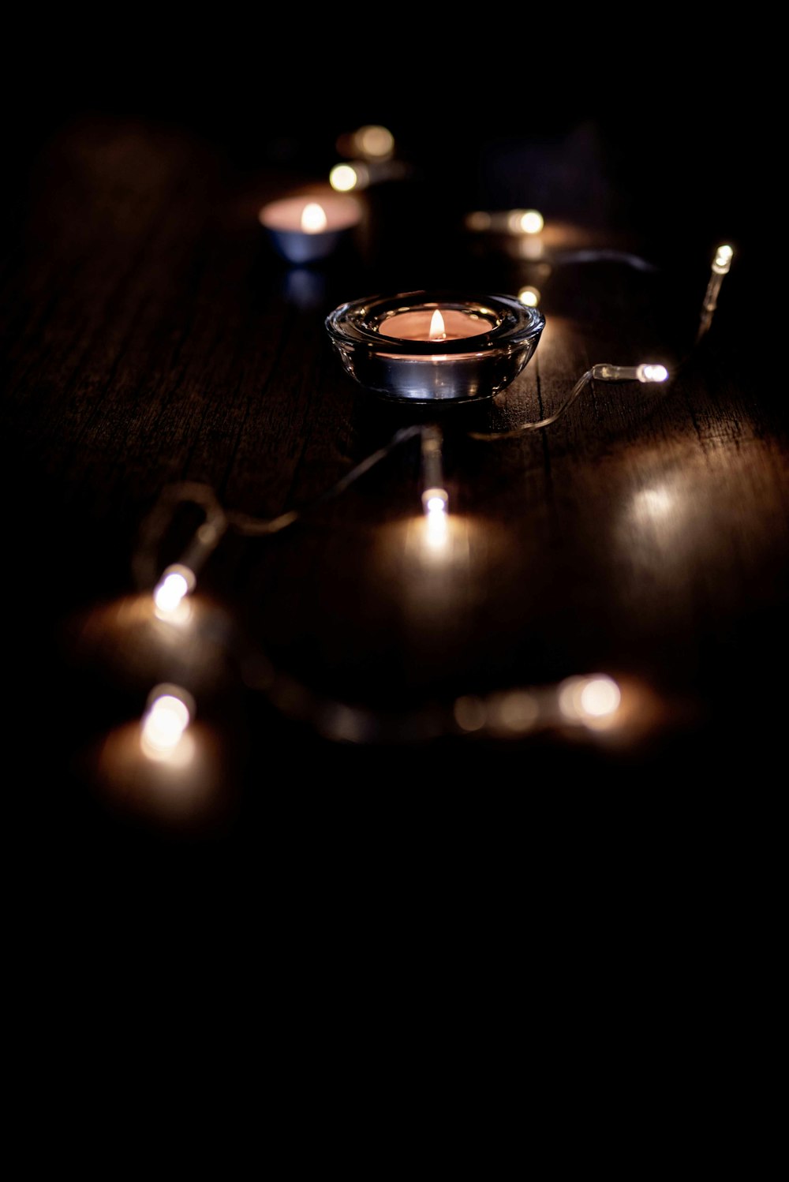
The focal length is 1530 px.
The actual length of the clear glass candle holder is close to 6.5 centimetres.
